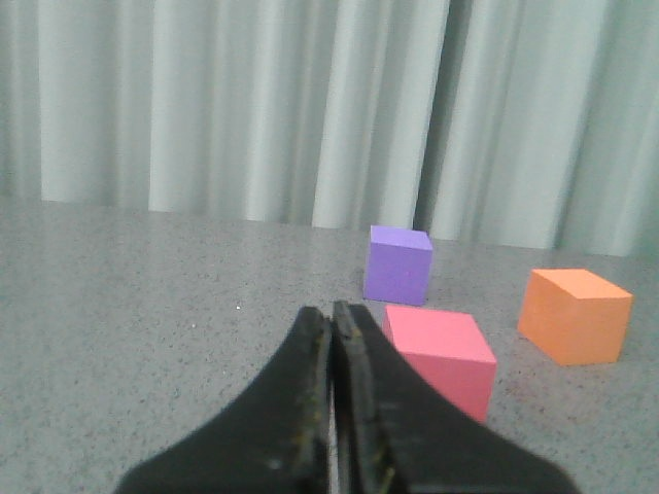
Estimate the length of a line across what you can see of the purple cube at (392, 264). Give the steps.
Physical span: about 6.1 cm
Opposite edges: (367, 261), (429, 269)
Span in pixels = sqrt((429 - 367)^2 + (269 - 261)^2) = 63 px
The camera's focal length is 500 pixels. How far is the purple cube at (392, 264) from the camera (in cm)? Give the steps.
Depth = focal length * physical span / span in pixels = 500 * 6.1 / 63 = 48.4 cm
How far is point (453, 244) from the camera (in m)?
0.720
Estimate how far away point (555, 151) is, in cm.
71.6
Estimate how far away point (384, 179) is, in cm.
73.6
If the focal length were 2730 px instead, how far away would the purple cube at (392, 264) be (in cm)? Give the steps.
Depth = focal length * physical span / span in pixels = 2730 * 6.1 / 63 = 264.3 cm
